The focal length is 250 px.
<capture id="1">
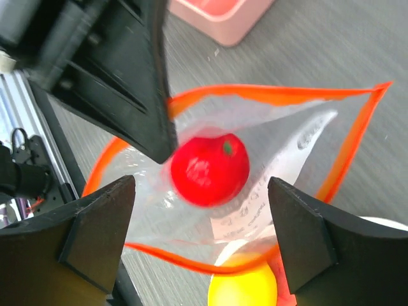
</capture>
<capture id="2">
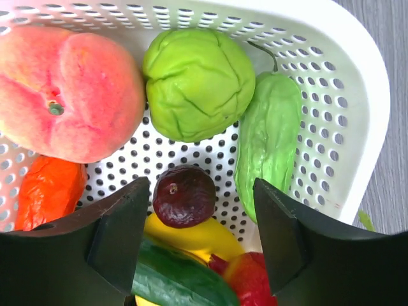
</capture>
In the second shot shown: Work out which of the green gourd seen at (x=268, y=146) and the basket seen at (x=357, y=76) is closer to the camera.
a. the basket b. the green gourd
a
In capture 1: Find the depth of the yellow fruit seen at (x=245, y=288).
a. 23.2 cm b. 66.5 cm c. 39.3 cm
a
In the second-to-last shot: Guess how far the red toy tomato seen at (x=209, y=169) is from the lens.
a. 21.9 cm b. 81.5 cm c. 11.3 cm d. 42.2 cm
a
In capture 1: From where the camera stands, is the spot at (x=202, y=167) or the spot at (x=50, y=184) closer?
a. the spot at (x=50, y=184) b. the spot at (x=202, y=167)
b
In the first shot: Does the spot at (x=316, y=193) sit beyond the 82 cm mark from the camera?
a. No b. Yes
a
